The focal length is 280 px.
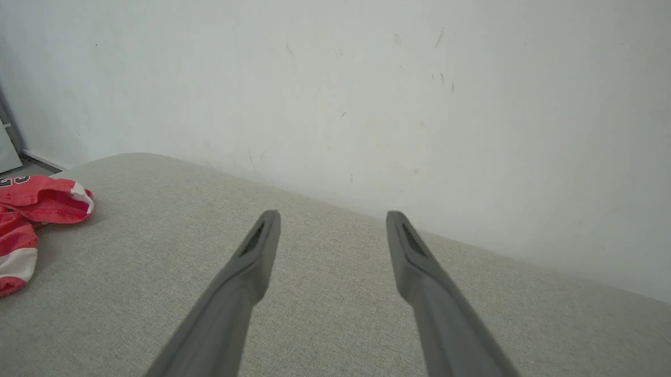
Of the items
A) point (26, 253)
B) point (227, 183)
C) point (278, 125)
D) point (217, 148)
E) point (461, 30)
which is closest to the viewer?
point (26, 253)

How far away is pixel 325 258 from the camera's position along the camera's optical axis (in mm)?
337

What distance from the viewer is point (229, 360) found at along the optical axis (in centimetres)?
6.4

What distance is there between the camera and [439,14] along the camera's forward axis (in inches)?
15.34

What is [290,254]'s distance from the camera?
1.103 ft

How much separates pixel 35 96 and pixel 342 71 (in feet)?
4.39

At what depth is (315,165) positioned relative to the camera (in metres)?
0.60

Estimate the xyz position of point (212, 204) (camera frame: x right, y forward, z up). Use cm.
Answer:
(-18.6, 42.3, -2.4)

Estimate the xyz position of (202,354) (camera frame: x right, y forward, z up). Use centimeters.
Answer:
(-2.8, 5.9, -3.5)

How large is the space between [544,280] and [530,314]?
0.09 metres

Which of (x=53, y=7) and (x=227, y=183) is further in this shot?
(x=53, y=7)

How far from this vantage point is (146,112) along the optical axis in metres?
0.78

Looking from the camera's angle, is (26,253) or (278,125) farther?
(278,125)

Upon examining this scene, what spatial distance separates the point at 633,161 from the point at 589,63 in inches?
5.97

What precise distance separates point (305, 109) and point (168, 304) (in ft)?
1.33

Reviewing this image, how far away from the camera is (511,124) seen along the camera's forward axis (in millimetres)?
414

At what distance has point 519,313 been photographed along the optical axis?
29.6 centimetres
